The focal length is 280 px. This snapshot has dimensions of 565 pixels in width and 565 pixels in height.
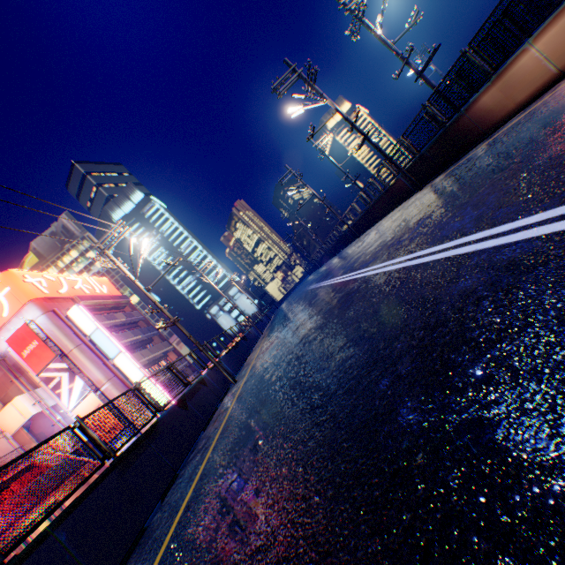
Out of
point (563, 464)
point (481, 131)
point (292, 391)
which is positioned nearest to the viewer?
point (563, 464)

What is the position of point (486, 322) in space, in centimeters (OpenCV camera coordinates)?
(154, 30, 213)

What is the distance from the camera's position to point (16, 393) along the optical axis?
26.9 meters

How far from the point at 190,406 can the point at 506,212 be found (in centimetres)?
1015

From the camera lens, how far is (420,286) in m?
3.84

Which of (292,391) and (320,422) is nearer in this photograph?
(320,422)

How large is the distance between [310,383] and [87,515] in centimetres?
456

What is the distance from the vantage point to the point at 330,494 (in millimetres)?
2021

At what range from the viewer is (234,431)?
19.3ft

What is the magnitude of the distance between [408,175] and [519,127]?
303 inches

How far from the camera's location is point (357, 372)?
3287 millimetres

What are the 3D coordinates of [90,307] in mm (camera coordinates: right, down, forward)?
(-22706, 2975, 33406)

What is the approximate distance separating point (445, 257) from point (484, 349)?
235cm

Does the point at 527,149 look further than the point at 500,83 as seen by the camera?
No

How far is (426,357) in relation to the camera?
2.40 meters

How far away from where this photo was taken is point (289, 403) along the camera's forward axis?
4.43 m

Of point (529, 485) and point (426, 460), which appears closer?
point (529, 485)

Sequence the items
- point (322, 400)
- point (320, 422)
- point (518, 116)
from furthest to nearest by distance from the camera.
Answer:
point (518, 116), point (322, 400), point (320, 422)

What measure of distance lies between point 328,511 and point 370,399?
97 centimetres

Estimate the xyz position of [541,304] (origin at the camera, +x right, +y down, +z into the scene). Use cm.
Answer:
(169, 14, 184)

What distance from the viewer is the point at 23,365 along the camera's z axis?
27.0 m

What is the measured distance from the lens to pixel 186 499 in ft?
15.7

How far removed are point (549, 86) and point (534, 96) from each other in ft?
1.81
